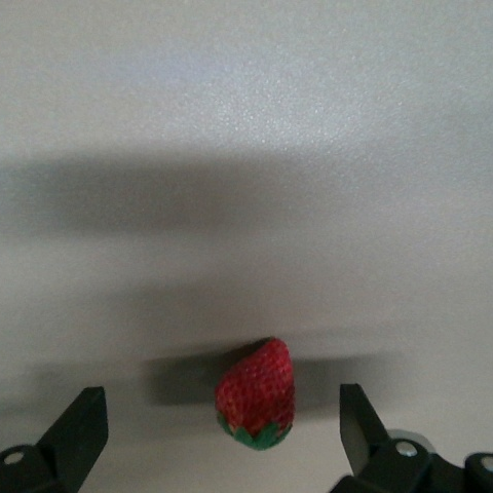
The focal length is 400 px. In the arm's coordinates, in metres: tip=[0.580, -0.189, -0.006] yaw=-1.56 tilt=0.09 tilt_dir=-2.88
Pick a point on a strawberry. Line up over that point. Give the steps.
Strawberry: at (255, 392)
Going straight down, the gripper lands at: (223, 392)
Offset right in the picture ≈ 0.011 m
Offset up in the picture ≈ 0.014 m
Picture right, in the arm's axes = (cos(yaw), sin(yaw)) = (cos(-1.56), sin(-1.56)) = (0.011, -1.000)
Picture up, in the arm's axes = (-sin(yaw), cos(yaw)) = (1.000, 0.011)
Move = offset right × picture right + offset up × picture up = 0.011 × (0.011, -1.000) + 0.014 × (1.000, 0.011) = (0.014, -0.011) m
New position = tip + move = (0.580, -0.189) + (0.014, -0.011) = (0.594, -0.200) m
Length of the move = √(0.014² + (-0.011)²) = 0.018 m
Already lined up (within 0.02 m)? 0.018 < 0.02, so yes
